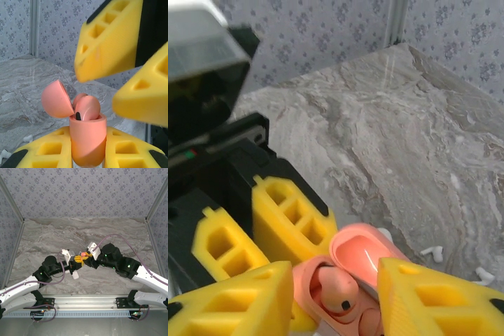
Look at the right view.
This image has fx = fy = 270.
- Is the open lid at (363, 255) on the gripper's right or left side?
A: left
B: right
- B
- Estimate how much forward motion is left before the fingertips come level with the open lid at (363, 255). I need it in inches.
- 0.6 inches
